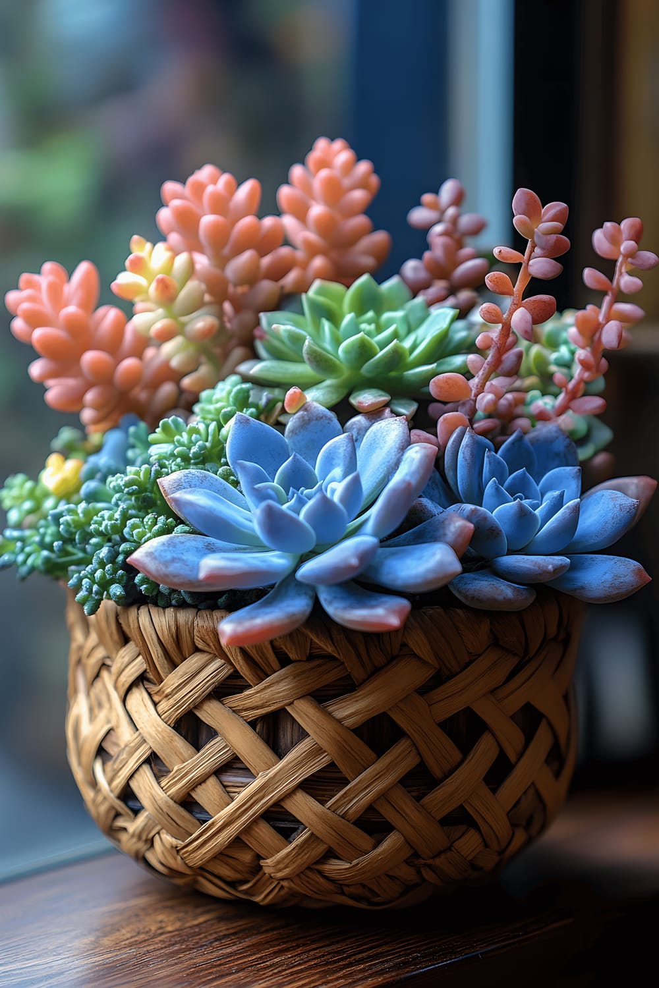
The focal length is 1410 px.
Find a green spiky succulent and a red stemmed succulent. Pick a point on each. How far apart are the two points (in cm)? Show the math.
Green spiky succulent: pixel (360, 346), depth ≈ 47.2 cm
Red stemmed succulent: pixel (507, 321), depth ≈ 45.9 cm
Offset across the image ≈ 4.8 cm
Depth offset = 47.2 − 45.9 = 1.3 cm
Straight-line distance = √(offset across the image² + depth offset²) = √(4.8² + 1.3²) = 5.0 cm
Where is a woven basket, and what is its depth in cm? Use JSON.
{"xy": [324, 748], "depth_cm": 44.8}
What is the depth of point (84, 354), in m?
0.516
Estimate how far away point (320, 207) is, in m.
0.537
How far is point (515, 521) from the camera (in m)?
0.453
